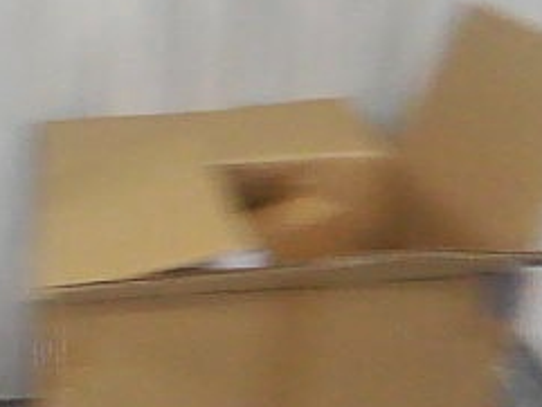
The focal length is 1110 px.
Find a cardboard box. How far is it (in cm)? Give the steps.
Pixel: (311, 390)
Opposite edges: (36, 256), (505, 327)
Span in the image = √((505 - 36)² + (327 - 256)²) = 474 px
Real span ≈ 47.7 cm
Distance from the camera = focal length × real span / span in the image = 1110 × 47.7 / 474 = 111.7 cm
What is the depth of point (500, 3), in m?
1.509
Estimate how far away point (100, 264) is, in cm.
108.8
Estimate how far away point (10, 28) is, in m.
1.593
